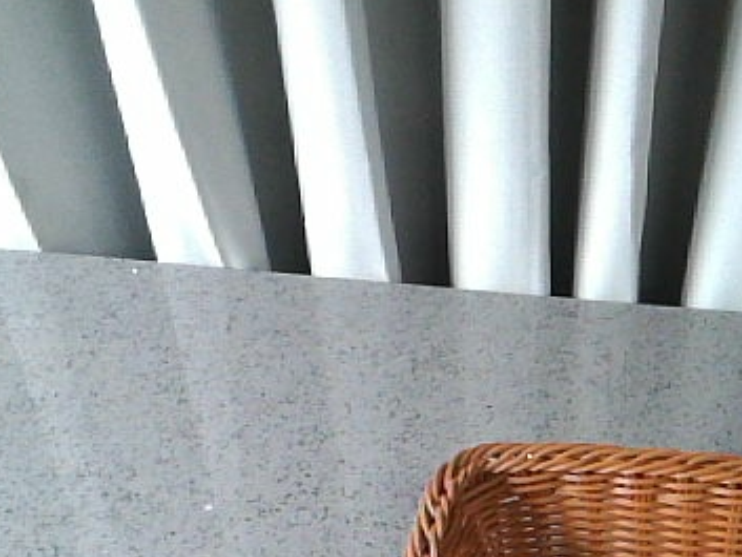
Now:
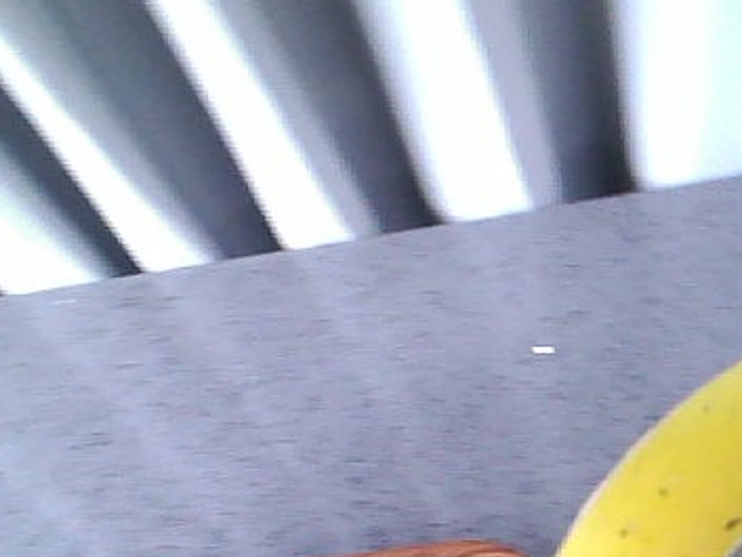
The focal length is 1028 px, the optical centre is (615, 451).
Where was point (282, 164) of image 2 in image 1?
[718, 233]
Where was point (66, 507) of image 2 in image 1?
[508, 432]
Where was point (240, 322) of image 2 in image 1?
[646, 342]
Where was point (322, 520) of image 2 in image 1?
hidden
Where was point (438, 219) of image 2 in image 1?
out of view
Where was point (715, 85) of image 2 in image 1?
out of view
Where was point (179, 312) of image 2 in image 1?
[596, 326]
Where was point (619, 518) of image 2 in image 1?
out of view
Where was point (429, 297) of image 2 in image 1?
out of view
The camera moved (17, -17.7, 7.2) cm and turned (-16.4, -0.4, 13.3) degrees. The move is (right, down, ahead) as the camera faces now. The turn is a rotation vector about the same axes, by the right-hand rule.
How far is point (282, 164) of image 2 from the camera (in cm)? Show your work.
Same point in image 1: (718, 233)
Lens distortion: small
Without the rotation = (718, 233) rotated by (16.4, 0.4, -13.3) degrees = (642, -124)
Parallax in x = 642 - 282 = 360 px
Pixels from centre = 642 - 615 = 27 px
Depth = (focal length · move right - pixels from centre · move ahead) / parallax = (1028 · 17 - 27 · 7.2) / 360 = (17476 - 194.4) / 360 = 17281.6 / 360 = 48.0 cm
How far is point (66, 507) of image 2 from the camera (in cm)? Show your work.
Same point in image 1: (508, 432)
Lens distortion: small
Without the rotation = (508, 432) rotated by (16.4, 0.4, -13.3) degrees = (474, 157)
Parallax in x = 474 - 66 = 408 px
Pixels from centre = 474 - 615 = -141 px
Depth = (focal length · move right - pixels from centre · move ahead) / parallax = (1028 · 17 - (-141) · 7.2) / 408 = (17476 - (-1015.2)) / 408 = 18491.2 / 408 = 45.3 cm
